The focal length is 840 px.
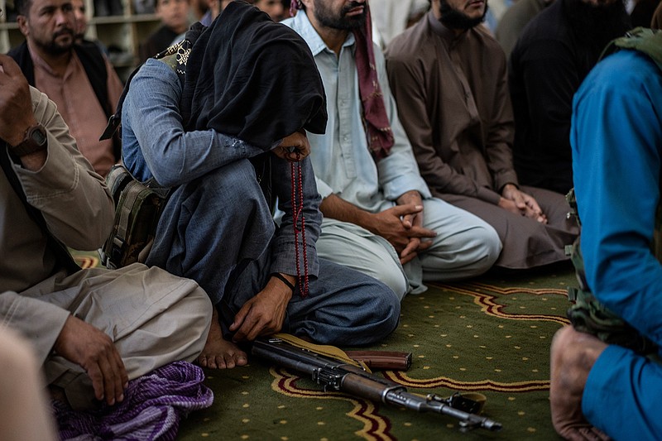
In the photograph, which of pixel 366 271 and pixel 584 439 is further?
pixel 366 271

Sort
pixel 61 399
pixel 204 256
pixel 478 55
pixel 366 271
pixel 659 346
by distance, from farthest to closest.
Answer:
pixel 478 55, pixel 366 271, pixel 204 256, pixel 61 399, pixel 659 346

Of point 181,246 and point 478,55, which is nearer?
point 181,246

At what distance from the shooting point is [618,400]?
161 centimetres

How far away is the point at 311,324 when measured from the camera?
2.47 metres

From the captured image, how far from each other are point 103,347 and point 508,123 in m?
2.49

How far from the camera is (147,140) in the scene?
219 centimetres

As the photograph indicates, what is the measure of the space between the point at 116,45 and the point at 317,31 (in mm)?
5504

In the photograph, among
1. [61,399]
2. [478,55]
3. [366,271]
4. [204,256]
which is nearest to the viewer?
[61,399]

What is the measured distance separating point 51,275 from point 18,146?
1.30 ft

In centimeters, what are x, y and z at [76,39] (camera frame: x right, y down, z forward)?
(-133, -95, 438)

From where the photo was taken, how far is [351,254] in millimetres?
2818

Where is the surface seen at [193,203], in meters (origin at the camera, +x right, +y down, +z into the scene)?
(-0.37, -0.05, 2.28)

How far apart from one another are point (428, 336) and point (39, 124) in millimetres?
1321

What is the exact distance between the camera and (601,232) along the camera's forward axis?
1.57 m

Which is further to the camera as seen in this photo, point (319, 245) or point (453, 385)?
point (319, 245)

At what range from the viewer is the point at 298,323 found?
2.50m

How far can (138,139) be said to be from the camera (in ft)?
7.29

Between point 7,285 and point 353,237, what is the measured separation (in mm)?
1279

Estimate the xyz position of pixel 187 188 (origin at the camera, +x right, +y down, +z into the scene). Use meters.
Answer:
(-0.39, -0.09, 2.28)

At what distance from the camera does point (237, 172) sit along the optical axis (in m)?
2.25

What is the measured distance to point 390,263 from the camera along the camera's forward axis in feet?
9.36

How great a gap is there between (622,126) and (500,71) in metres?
2.23
